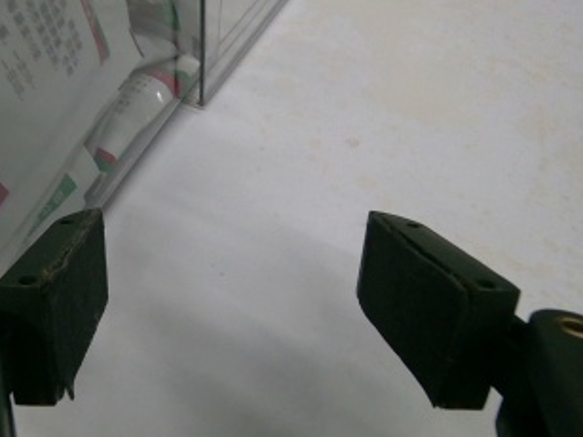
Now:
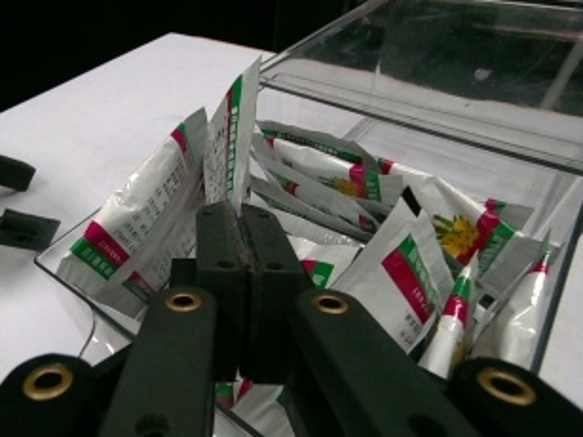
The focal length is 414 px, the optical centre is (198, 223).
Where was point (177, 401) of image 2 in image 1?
on the gripper
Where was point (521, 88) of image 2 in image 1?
out of view
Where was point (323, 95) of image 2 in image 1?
out of view
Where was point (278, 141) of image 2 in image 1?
out of view
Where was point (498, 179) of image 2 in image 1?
out of view
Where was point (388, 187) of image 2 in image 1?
out of view
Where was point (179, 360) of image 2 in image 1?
on the gripper
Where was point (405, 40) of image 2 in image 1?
out of view
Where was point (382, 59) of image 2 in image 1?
out of view
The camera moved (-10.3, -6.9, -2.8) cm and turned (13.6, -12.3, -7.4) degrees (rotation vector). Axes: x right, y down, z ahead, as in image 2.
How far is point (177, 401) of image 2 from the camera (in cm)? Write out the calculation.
In image 1: it moves with the camera, so can't triangulate
Depth: about 5.2 cm
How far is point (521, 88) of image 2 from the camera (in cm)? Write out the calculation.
In image 1: out of view, so can't triangulate
Depth: about 29.1 cm
